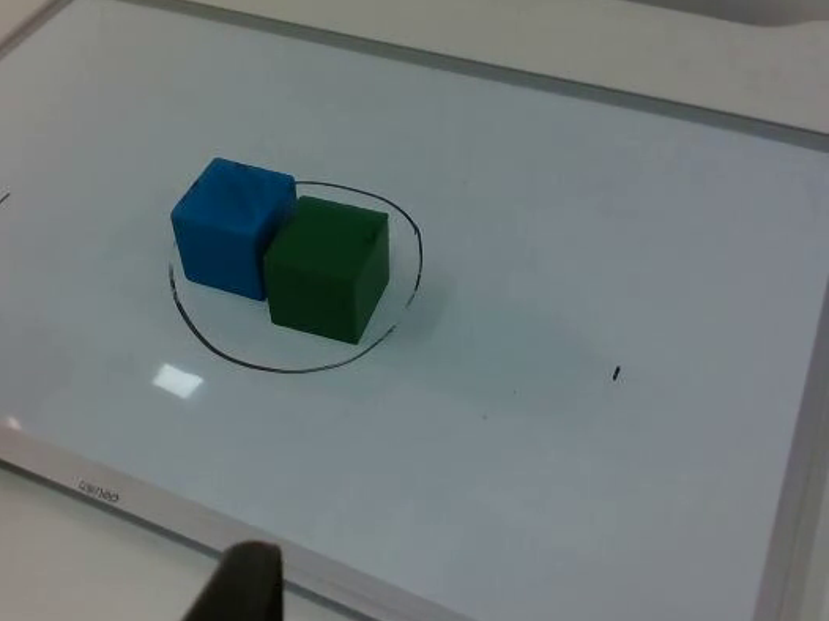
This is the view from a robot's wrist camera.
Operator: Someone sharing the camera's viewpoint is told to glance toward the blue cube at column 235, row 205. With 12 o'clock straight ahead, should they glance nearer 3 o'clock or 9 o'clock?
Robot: 9 o'clock
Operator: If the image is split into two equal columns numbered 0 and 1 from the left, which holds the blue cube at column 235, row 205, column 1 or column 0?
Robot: column 0
